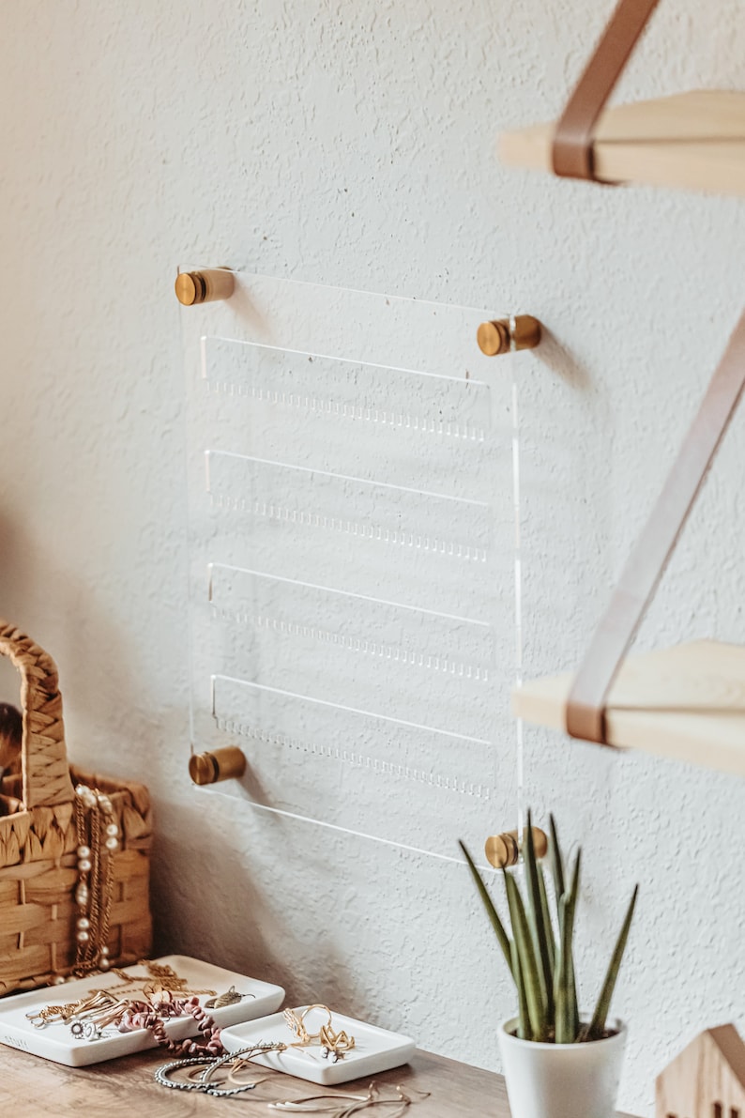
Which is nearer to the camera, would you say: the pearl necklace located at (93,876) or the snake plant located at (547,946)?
the snake plant
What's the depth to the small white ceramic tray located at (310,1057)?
approximately 1.40 m
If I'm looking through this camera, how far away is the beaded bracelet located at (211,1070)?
approximately 1.41 m
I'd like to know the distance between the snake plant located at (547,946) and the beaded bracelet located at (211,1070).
approximately 0.21 m
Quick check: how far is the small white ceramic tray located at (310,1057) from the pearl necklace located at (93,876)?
approximately 0.20 m
